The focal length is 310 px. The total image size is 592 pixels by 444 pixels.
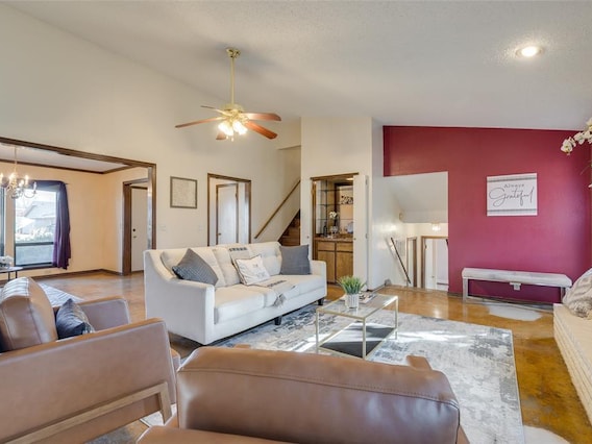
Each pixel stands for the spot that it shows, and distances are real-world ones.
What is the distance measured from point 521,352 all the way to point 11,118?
5.68 meters

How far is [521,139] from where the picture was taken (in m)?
4.41

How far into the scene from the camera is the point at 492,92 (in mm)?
3202

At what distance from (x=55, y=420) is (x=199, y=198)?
438 cm

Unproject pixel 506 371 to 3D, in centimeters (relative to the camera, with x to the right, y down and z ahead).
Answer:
(166, 118, 244)

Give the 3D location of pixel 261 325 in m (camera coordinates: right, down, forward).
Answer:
(-0.39, 1.17, 3.50)

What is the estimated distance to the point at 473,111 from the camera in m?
3.92

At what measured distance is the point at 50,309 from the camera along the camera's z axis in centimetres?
176

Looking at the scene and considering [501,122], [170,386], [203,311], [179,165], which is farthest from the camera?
[179,165]

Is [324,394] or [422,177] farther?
[422,177]

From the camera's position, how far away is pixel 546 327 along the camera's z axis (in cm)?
343

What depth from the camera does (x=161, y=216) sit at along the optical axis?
4944 mm

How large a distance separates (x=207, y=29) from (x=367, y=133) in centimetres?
297

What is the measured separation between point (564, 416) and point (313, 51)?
134 inches

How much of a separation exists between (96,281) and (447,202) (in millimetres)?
6829

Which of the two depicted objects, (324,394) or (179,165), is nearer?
(324,394)

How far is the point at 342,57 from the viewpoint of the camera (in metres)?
2.99

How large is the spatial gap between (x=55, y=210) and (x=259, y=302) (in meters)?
6.18

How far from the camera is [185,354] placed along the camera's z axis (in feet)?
9.15

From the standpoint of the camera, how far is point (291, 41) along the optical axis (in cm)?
290

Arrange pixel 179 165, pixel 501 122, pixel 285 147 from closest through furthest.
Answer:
pixel 501 122 < pixel 179 165 < pixel 285 147

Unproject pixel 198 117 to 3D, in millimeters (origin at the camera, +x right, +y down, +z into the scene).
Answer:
(-1673, -1800, 5353)

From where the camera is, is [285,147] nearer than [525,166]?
No
